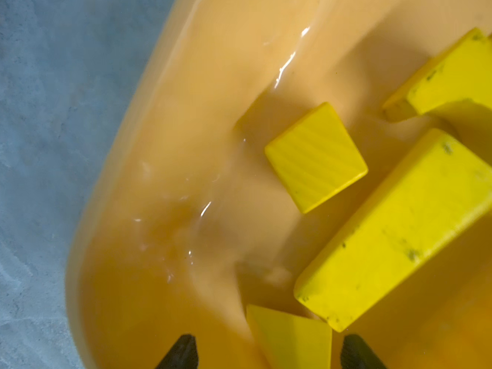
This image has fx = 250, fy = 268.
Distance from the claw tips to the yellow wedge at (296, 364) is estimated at 1.2 inches.
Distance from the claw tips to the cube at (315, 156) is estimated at 2.7 inches.
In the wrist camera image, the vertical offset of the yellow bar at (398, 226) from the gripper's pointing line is 1.3 inches up.
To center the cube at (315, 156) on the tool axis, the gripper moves 0.7 inches right and 2.3 inches up.
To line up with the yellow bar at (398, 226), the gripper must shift right.
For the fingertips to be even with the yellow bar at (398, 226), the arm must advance 0.9 inches.
